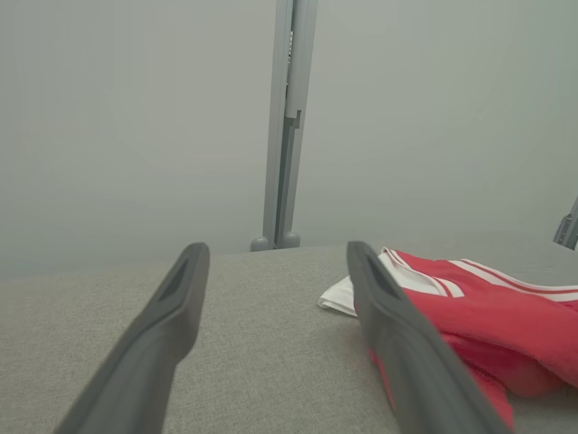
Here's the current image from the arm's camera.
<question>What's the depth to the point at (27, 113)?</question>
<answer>0.489 m</answer>
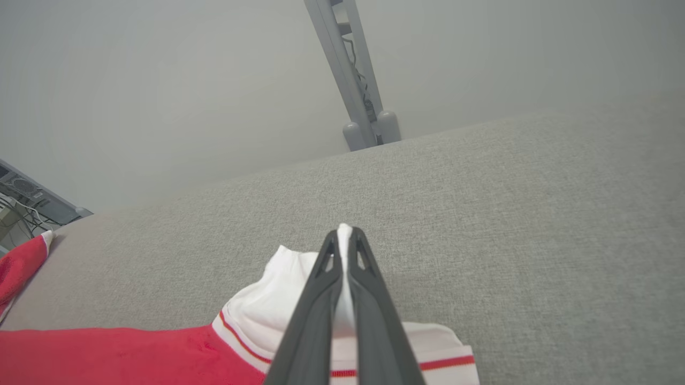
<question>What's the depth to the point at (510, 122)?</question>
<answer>0.241 m</answer>
